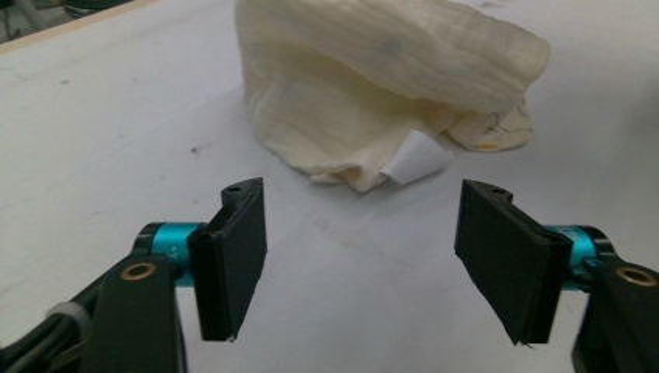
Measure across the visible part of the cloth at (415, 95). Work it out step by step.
Physical size ≈ 17.1 cm
Opposite edges: (246, 95), (523, 95)
Size in the image = 523 − 246 = 277 px
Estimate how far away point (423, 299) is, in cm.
15.6
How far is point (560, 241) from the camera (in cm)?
6.7
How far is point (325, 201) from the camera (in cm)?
19.3
